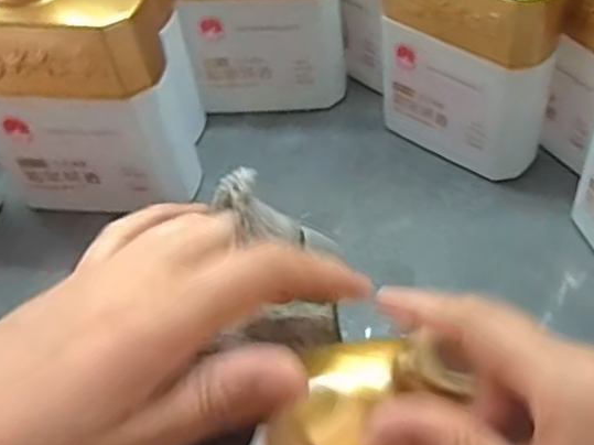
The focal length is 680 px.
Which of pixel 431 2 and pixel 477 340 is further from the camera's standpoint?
pixel 431 2

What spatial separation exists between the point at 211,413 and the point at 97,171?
27.0 cm

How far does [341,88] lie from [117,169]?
17.7 centimetres

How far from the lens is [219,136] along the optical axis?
0.51 metres

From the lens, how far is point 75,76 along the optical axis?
1.264 feet

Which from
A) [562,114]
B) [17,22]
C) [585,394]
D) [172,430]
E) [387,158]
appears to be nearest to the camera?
[585,394]

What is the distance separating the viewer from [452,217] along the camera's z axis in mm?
433

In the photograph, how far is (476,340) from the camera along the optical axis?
0.20 meters

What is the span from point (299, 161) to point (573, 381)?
323mm

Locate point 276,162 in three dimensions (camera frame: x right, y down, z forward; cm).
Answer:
(-1.1, -4.1, 48.4)

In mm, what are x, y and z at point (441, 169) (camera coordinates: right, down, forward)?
(102, -37, 462)

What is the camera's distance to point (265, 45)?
0.48 metres

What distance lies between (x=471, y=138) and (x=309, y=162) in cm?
11.7

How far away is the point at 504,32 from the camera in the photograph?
366mm

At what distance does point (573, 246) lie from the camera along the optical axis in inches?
15.83

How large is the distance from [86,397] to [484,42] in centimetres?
28.8

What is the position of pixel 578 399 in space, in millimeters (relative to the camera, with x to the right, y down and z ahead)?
(80, 50, 181)

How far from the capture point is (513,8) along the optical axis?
0.36 m

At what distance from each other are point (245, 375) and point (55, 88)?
0.832 feet

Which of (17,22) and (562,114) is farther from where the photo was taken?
(562,114)

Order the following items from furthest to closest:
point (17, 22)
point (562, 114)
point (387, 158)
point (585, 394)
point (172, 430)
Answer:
point (387, 158) → point (562, 114) → point (17, 22) → point (172, 430) → point (585, 394)

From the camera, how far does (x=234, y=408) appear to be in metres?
0.20

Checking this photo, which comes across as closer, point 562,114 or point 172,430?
point 172,430
